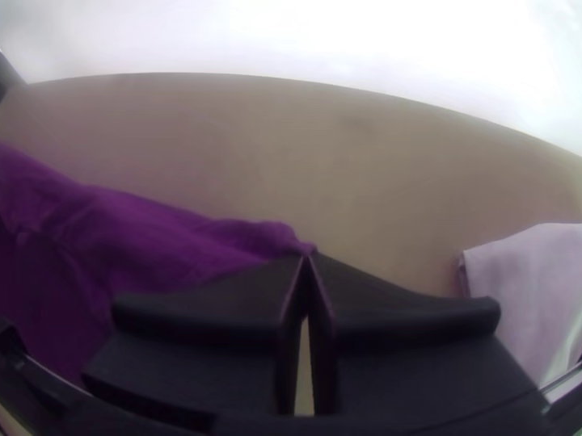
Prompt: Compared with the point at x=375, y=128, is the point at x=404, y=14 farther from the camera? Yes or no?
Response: yes

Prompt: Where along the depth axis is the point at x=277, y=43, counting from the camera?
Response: It's about 30.1 cm away.

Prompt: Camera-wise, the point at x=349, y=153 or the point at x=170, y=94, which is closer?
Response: The point at x=349, y=153 is closer.

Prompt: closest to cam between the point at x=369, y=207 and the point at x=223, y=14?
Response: Looks like the point at x=369, y=207.

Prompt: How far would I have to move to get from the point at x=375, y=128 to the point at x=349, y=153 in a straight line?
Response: About 3.4 cm, straight-line.

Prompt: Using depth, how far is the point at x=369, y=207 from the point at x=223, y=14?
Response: ~33.8 cm

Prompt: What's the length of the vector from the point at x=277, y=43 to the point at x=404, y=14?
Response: About 17.7 cm.

